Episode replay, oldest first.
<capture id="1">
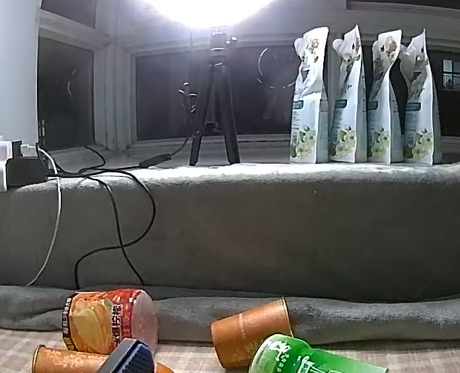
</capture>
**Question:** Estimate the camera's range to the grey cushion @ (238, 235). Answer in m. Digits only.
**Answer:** 0.49

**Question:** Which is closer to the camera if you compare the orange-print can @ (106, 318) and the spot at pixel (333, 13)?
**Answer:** orange-print can @ (106, 318)

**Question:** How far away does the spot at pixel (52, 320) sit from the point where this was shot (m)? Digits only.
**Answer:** 0.50

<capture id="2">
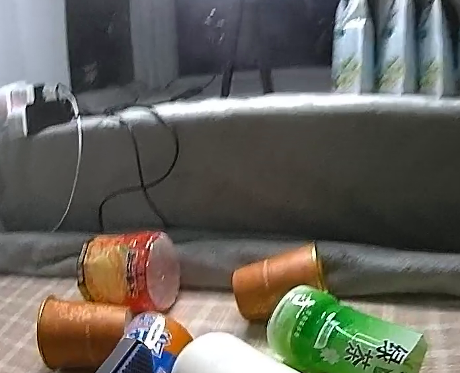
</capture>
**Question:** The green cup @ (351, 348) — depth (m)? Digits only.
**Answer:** 0.26

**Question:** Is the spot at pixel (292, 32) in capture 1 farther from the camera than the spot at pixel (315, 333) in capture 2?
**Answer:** yes

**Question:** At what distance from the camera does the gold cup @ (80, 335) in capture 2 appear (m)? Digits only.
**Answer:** 0.32

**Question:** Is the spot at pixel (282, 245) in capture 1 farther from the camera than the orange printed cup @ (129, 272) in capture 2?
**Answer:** yes

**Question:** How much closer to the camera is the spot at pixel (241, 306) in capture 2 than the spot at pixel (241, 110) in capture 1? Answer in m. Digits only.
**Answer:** 0.91

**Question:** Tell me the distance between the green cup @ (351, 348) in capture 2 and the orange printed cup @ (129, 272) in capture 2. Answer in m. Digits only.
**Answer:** 0.23

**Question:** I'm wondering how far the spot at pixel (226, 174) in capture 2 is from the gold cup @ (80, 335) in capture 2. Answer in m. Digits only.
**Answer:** 0.23

